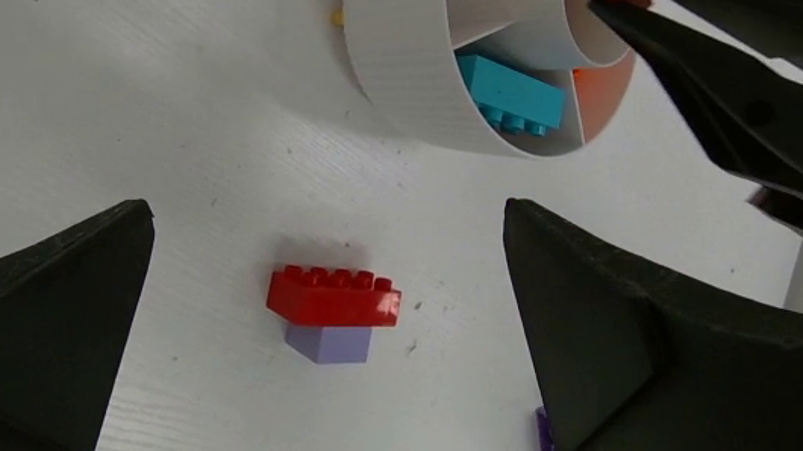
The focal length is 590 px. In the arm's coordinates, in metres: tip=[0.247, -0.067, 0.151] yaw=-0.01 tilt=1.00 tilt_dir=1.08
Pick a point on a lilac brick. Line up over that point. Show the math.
Lilac brick: at (344, 344)
Going straight down, the gripper lands at: (149, 172)
Gap right in the image ≈ 0.088 m
Gap up in the image ≈ -0.090 m
Image right, in the arm's axes = (cos(yaw), sin(yaw)) = (cos(-0.01), sin(-0.01)) = (1.000, -0.010)
Image up, in the arm's axes = (-sin(yaw), cos(yaw)) = (0.010, 1.000)
Move = gap right × image right + gap up × image up = 0.088 × (1.000, -0.010) + (-0.090) × (0.010, 1.000) = (0.087, -0.091) m
Goal = tip + move = (0.247, -0.067) + (0.087, -0.091) = (0.334, -0.158) m
Distance to move = √(0.087² + (-0.091)²) = 0.126 m
Lined up already (within 0.02 m)? 0.126 ≥ 0.02, so no
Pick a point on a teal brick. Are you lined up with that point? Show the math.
Teal brick: at (515, 102)
Going straight down, the gripper lands at: (149, 172)
Gap right in the image ≈ 0.138 m
Gap up in the image ≈ 0.030 m
Image right, in the arm's axes = (cos(yaw), sin(yaw)) = (cos(-0.01), sin(-0.01)) = (1.000, -0.010)
Image up, in the arm's axes = (-sin(yaw), cos(yaw)) = (0.010, 1.000)
Move = gap right × image right + gap up × image up = 0.138 × (1.000, -0.010) + 0.030 × (0.010, 1.000) = (0.138, 0.029) m
Goal = tip + move = (0.247, -0.067) + (0.138, 0.029) = (0.385, -0.038) m
Distance to move = √(0.138² + 0.029²) = 0.141 m
Lined up (within 0.02 m)? 0.141 ≥ 0.02, so no
